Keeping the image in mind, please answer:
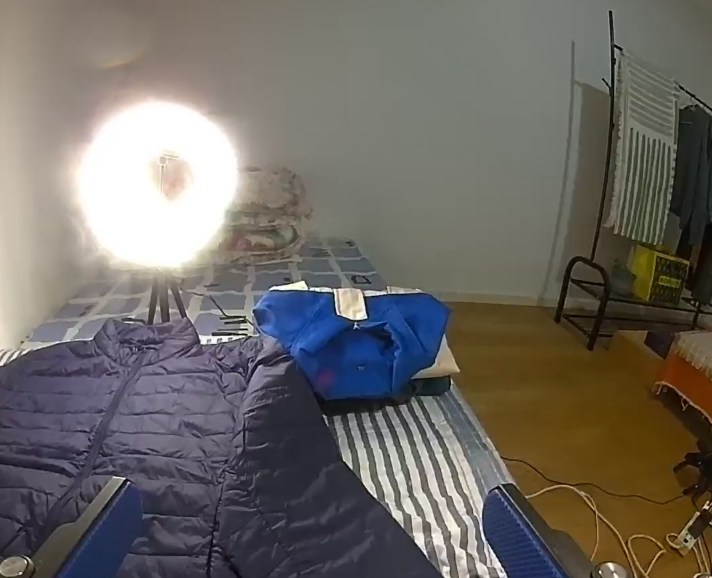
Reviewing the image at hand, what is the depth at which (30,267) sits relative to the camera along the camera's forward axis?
0.834m

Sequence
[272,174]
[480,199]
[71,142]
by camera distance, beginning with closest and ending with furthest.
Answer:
[71,142] < [272,174] < [480,199]

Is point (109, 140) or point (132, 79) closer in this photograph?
point (109, 140)

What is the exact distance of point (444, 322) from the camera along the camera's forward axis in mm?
663

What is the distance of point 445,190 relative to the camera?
1.998 m

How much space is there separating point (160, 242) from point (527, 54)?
2.045 m

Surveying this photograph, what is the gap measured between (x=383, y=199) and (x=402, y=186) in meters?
0.114

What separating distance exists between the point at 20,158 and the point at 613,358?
2.354 metres

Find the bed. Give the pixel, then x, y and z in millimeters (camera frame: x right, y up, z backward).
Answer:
(427, 459), at (103, -231, -534)

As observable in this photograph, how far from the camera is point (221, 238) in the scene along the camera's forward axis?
1356 millimetres

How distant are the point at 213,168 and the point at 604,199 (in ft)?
5.888

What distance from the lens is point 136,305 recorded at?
3.293 ft

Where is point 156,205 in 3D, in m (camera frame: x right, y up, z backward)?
(-0.383, 0.178, -0.741)

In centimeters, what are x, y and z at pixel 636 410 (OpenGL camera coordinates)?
(111.1, -40.6, -129.4)

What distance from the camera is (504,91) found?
186.8 centimetres

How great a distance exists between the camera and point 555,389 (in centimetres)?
140.7

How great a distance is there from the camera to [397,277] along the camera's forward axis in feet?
6.896

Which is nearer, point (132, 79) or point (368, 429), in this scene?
point (368, 429)
